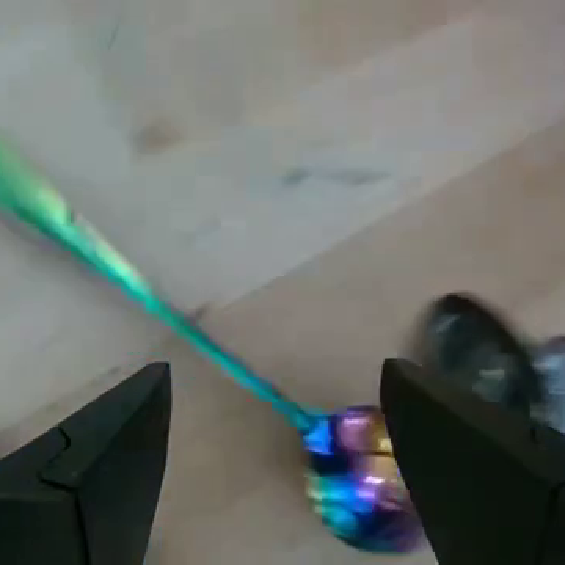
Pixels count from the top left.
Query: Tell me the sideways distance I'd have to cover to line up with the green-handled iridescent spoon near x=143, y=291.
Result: Something like 3.2 cm to the left.
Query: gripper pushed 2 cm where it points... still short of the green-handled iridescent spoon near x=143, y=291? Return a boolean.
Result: true
